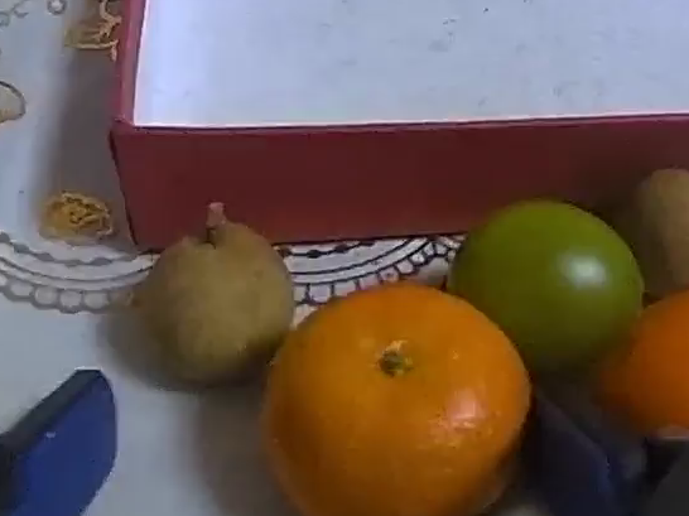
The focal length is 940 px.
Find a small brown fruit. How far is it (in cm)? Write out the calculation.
Pixel: (217, 298)
Opposite edges: (159, 359), (274, 250)
Size in pixels = sqrt((274 - 159)^2 + (359 - 250)^2) = 158 px
Real size ≈ 3.0 cm
Depth = focal length * real size / size in pixels = 940 * 3.0 / 158 = 17.8 cm
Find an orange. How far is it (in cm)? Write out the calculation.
Pixel: (399, 395)
Opposite edges: (267, 378), (513, 450)
Size in pixels = sqrt((513 - 267)^2 + (450 - 378)^2) = 256 px
Real size ≈ 3.8 cm
Depth = focal length * real size / size in pixels = 940 * 3.8 / 256 = 14.0 cm
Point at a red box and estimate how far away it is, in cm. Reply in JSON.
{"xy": [399, 13], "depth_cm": 27.8}
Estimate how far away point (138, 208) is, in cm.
19.7
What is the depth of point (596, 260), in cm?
15.9
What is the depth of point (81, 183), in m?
0.22
